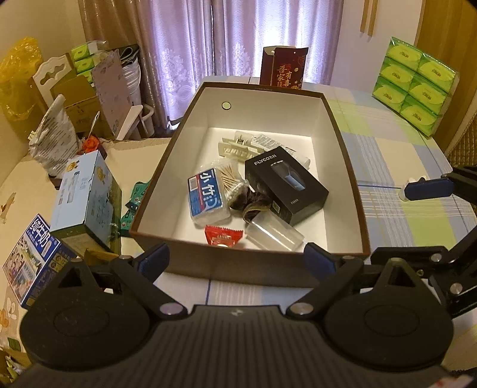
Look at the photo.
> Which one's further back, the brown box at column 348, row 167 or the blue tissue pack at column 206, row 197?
blue tissue pack
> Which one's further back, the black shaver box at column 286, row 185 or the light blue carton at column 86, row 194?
light blue carton
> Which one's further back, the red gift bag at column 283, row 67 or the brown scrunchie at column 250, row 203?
red gift bag
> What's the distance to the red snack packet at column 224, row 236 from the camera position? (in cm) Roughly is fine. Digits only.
29
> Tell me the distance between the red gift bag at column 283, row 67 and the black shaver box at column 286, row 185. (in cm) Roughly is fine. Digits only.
34
